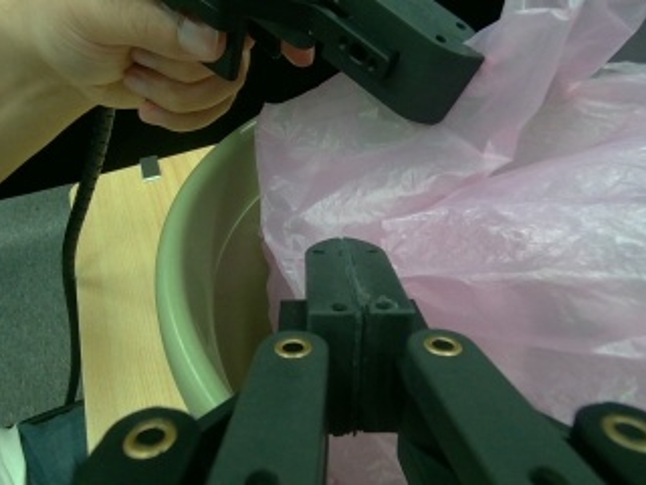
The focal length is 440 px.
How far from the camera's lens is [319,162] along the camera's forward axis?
0.159 metres

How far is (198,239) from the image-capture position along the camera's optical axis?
6.12 inches

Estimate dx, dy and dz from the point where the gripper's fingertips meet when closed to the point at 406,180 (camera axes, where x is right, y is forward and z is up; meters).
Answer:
(0.024, 0.036, 0.027)

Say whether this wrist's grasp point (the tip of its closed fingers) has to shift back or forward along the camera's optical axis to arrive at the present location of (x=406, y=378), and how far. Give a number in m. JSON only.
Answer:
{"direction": "back", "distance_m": 0.041}

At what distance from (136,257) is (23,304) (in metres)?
1.055

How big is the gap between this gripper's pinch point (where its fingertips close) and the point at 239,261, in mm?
85

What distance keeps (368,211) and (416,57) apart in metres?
0.051

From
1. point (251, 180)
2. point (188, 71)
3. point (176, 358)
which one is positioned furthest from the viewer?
point (251, 180)

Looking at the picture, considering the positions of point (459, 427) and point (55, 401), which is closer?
point (459, 427)

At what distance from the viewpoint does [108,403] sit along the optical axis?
0.309 m

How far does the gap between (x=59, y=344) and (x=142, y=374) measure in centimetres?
98.0

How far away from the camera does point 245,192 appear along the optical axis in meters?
0.188

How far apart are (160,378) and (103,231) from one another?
0.647ft

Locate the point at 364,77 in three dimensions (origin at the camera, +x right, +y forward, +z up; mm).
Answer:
(11, 124, 46)

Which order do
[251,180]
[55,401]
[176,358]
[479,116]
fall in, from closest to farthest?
1. [176,358]
2. [479,116]
3. [251,180]
4. [55,401]

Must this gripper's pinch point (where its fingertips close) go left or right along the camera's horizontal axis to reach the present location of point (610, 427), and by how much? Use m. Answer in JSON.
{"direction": "right", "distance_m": 0.031}

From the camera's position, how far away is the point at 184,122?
191 millimetres

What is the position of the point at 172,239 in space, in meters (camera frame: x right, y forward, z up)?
(-0.048, 0.139, 0.001)

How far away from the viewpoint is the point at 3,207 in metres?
1.540

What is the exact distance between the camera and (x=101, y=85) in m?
0.183

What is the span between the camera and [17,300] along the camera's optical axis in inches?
48.20

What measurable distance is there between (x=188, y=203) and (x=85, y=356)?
0.832 ft

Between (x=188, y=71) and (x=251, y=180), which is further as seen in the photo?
(x=251, y=180)

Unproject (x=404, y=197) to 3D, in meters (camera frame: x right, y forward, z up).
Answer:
(0.027, 0.147, 0.015)

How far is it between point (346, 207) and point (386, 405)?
0.266 feet

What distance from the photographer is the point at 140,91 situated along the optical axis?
18.1 centimetres

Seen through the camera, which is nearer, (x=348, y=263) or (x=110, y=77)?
(x=348, y=263)
